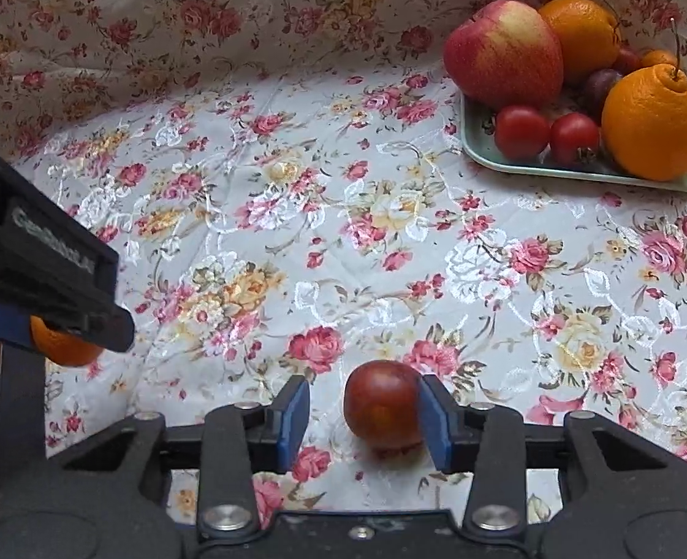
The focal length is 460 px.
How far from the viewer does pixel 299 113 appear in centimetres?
31.6

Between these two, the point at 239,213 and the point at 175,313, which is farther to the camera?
the point at 239,213

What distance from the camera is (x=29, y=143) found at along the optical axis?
38.1 centimetres

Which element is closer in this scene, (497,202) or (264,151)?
(497,202)

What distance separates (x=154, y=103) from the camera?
1.205ft

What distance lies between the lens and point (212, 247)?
0.260 m

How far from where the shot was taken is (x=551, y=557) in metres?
0.045

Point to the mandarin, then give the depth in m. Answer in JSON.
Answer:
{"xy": [67, 347], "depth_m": 0.156}

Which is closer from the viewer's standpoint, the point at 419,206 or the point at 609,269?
the point at 609,269

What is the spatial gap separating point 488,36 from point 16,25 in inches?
16.77

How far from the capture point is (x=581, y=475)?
0.065 meters

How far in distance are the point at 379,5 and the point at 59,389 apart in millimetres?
341

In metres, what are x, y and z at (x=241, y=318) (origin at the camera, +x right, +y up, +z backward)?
(-0.052, -0.020, -0.231)

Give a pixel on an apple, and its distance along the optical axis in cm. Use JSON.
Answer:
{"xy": [502, 51], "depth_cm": 22.8}

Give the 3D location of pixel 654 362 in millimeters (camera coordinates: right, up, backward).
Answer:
(148, -40, -180)

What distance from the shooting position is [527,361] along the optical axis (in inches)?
7.64

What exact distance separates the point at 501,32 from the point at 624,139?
3.72 inches

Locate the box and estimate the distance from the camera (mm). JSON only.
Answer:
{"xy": [20, 412], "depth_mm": 194}

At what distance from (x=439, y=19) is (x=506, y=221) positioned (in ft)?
0.611

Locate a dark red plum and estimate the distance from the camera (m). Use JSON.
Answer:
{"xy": [383, 415], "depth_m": 0.143}

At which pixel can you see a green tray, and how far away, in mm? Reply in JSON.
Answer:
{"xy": [598, 172], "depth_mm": 241}

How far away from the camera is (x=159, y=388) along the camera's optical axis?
0.216m
